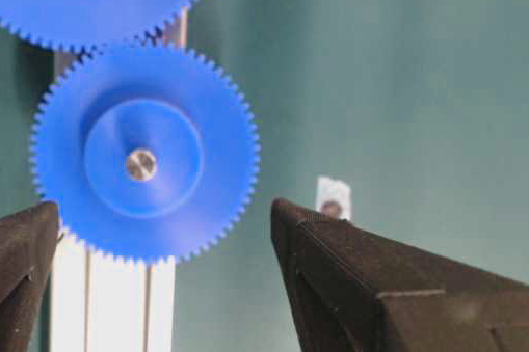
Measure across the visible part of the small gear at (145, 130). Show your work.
Physical span ~ 9.7 cm
Edge pixels: (145, 47), (145, 261)
Span in pixels = 261 - 47 = 214 px
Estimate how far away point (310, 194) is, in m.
0.36
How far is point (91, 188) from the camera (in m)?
0.30
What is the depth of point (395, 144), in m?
0.35
